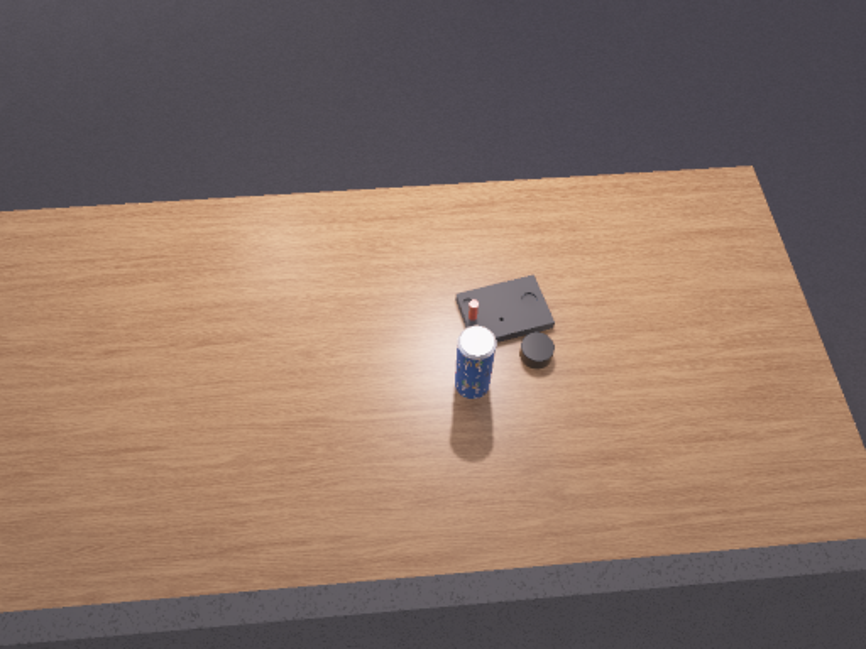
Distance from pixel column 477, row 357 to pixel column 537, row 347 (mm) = 162
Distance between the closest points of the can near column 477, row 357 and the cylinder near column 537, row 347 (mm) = 60
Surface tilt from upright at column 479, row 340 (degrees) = 90
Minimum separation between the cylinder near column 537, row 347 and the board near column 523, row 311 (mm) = 12
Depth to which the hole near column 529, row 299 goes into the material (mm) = 5
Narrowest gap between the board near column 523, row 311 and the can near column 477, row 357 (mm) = 35
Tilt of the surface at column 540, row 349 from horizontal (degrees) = 1
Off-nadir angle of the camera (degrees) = 31
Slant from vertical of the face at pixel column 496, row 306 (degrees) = 90
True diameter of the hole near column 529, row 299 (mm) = 26
